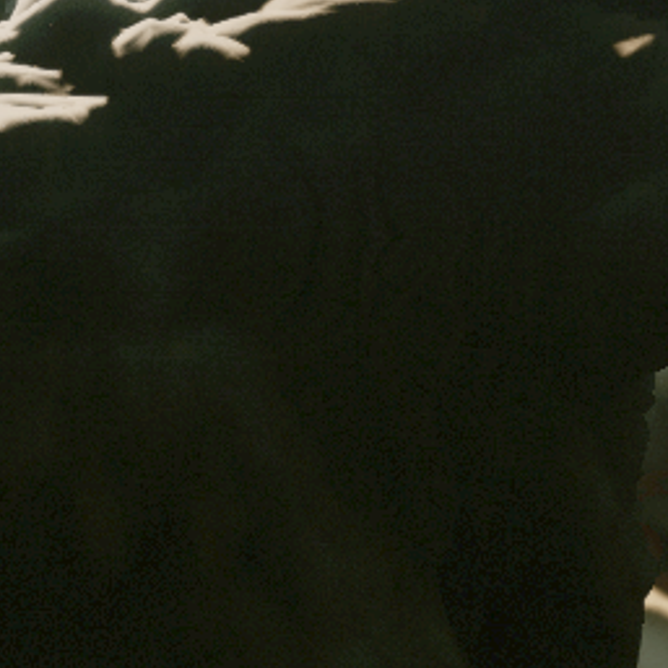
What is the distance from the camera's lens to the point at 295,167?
1412 centimetres

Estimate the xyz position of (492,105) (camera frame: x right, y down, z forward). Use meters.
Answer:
(2.30, -3.52, 12.94)

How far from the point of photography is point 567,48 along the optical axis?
13.2 m

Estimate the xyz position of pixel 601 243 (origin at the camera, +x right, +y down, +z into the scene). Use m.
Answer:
(4.18, -1.55, 14.36)

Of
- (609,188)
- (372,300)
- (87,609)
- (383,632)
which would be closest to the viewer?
(87,609)

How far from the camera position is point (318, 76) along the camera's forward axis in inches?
501

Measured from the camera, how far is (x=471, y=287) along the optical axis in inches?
557

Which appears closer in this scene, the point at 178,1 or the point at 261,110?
the point at 261,110

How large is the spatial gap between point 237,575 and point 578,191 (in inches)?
305

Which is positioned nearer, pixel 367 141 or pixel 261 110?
pixel 261 110

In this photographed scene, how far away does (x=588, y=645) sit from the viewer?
1409cm

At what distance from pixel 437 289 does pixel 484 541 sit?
13.1ft

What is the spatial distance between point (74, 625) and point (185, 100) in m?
7.49

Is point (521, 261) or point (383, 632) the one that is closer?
point (383, 632)

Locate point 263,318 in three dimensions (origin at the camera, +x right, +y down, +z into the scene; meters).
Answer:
(-1.27, -0.31, 14.13)

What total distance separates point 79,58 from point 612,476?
1106 centimetres

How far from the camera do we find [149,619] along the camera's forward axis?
33.2 feet

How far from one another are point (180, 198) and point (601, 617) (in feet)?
30.5

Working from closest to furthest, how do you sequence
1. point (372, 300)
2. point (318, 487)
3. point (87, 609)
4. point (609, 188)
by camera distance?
point (87, 609) → point (318, 487) → point (609, 188) → point (372, 300)

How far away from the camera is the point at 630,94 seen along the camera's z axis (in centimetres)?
1288

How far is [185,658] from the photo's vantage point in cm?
1008

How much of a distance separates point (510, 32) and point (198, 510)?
9.15 metres

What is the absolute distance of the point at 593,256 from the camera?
1423 centimetres
